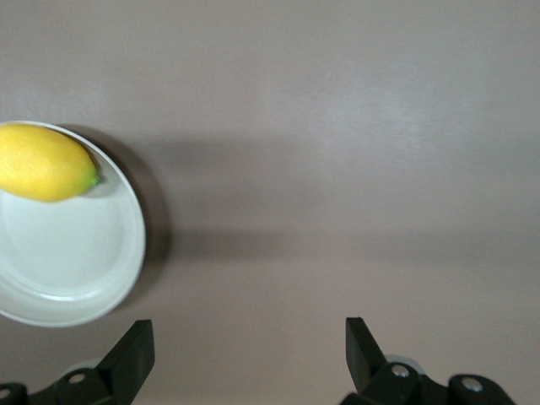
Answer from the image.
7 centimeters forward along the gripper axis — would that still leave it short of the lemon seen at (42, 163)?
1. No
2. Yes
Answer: 2
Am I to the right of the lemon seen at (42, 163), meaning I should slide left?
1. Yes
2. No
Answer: 1
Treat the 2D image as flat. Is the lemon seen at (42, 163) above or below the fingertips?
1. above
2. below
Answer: 1
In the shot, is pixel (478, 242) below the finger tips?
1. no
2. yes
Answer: 1
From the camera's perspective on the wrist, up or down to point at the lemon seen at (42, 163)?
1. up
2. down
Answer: 1
